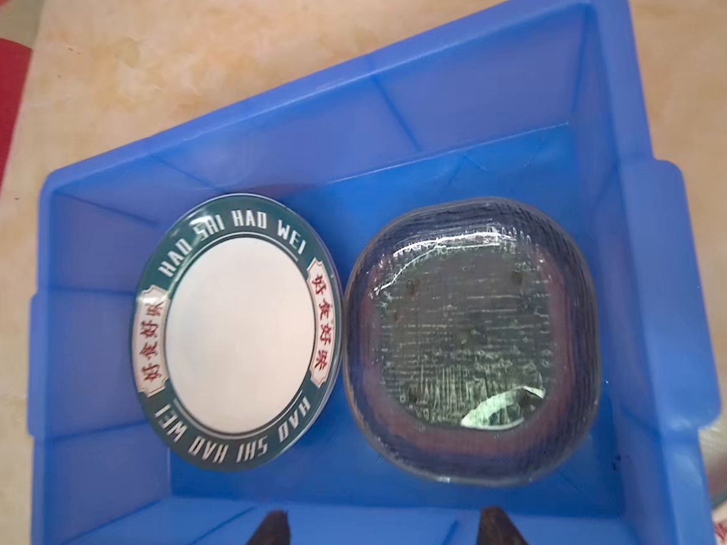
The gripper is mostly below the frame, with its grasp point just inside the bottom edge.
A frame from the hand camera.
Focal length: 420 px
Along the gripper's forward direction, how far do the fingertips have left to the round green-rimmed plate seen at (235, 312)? about 21.0 cm
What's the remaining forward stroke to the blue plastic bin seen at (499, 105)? about 19.0 cm
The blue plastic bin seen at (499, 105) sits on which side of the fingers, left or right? right
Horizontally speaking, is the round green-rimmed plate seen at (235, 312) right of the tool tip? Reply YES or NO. NO
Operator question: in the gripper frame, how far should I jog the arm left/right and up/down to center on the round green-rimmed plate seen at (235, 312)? 10.5 cm to the left, 6.3 cm down
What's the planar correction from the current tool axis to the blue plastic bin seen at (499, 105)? 6.7 cm to the right, 6.9 cm up
